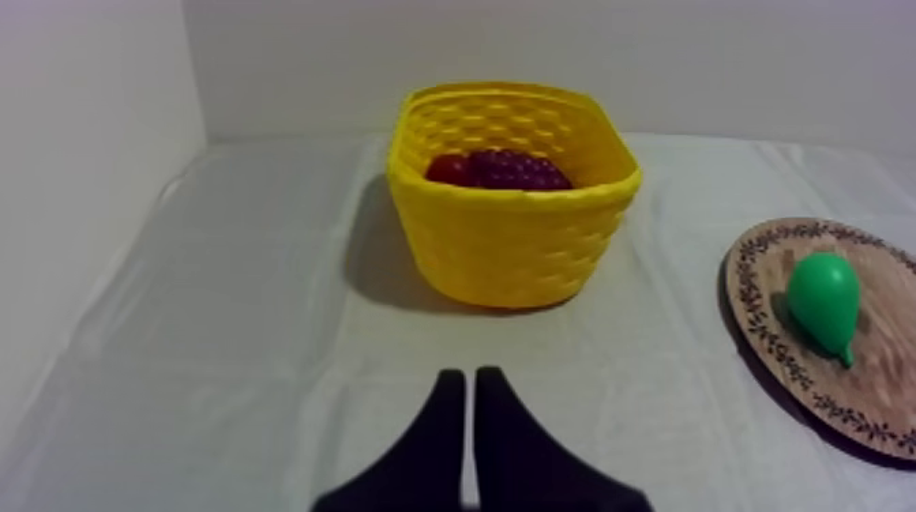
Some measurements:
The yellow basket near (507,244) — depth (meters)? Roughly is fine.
Looks like 0.38 meters.
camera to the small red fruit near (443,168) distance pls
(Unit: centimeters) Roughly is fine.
It's roughly 54 centimeters from the lens.
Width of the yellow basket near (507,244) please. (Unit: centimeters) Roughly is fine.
roughly 18 centimeters
